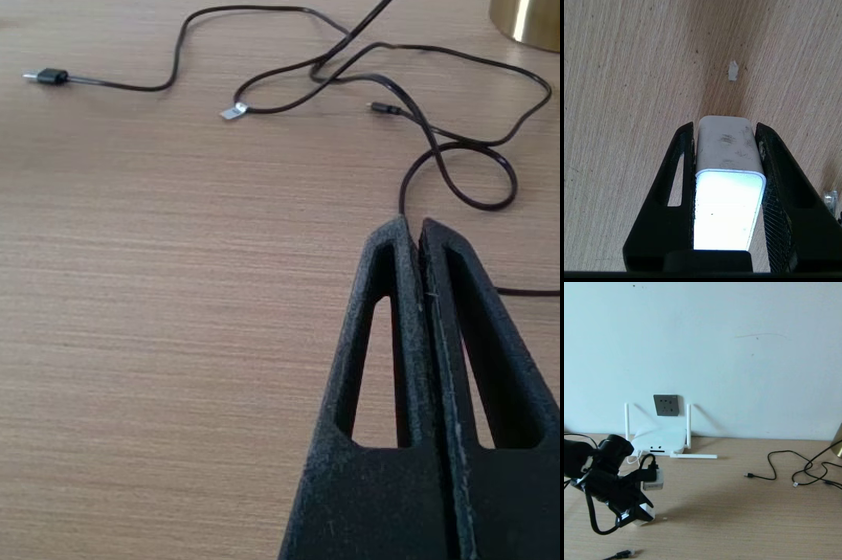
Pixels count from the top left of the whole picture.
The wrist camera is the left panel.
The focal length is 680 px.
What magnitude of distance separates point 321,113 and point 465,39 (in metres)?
0.15

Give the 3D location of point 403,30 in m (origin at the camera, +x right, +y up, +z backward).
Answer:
(0.100, 0.202, -0.532)

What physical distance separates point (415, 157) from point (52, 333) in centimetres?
23.6

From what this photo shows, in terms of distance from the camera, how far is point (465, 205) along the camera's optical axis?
0.39 metres

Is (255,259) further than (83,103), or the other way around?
(83,103)

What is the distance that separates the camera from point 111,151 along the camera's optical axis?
44.7cm

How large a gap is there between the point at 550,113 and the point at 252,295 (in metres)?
0.25

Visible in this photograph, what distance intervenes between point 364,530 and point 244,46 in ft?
1.64

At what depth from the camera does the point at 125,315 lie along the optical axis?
35.5 centimetres

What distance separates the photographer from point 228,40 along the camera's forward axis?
1.745ft

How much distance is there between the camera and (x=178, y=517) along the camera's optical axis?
0.28 metres

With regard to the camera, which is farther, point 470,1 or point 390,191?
point 470,1

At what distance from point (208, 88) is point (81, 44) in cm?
12.0

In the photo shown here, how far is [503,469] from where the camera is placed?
0.07 metres

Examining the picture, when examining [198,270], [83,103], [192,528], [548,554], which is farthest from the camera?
[83,103]

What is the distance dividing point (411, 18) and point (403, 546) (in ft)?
1.78

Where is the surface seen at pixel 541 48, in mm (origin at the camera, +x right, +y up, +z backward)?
(202, 181, -501)

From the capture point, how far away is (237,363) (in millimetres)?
331

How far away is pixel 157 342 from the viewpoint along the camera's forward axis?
0.34 meters

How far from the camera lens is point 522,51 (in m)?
0.50

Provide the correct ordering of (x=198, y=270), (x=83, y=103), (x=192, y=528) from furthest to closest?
(x=83, y=103), (x=198, y=270), (x=192, y=528)

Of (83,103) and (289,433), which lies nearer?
(289,433)

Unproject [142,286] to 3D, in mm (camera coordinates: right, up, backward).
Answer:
(-71, -2, -367)
